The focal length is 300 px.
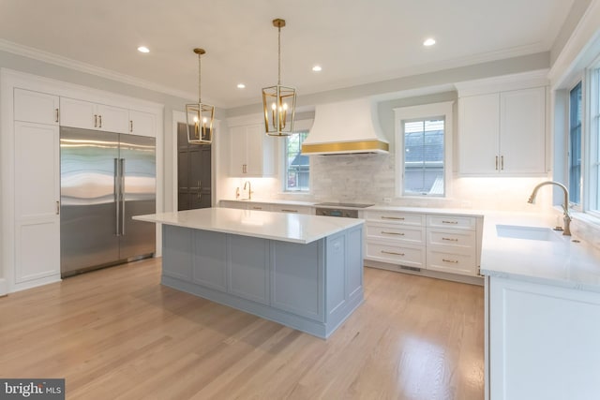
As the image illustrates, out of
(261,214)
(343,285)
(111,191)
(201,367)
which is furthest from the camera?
(111,191)

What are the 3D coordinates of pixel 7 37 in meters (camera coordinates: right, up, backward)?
(-3.12, 1.74, -3.24)

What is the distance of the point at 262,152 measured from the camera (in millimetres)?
5648

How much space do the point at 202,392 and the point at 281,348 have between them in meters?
0.66

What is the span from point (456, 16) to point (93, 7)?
3.25 meters

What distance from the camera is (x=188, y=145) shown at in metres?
6.98

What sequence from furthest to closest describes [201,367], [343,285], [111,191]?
[111,191] > [343,285] > [201,367]

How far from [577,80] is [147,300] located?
4.80 m

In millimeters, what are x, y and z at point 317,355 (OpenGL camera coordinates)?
(129, -1160, -2268)

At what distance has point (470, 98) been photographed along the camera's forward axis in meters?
3.81

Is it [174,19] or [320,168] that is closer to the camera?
[174,19]

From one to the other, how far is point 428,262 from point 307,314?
209 centimetres

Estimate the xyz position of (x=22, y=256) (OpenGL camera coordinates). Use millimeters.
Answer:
(-3274, -663, -3584)

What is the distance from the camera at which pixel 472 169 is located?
3.83m

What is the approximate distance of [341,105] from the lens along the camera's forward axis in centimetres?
468

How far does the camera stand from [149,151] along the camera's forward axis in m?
4.79

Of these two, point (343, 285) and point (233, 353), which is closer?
point (233, 353)

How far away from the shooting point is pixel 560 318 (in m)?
1.26

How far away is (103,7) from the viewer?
105 inches

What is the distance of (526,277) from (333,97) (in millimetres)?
4068

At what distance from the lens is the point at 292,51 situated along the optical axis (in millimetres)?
3572

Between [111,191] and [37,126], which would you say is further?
[111,191]

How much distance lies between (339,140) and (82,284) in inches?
153
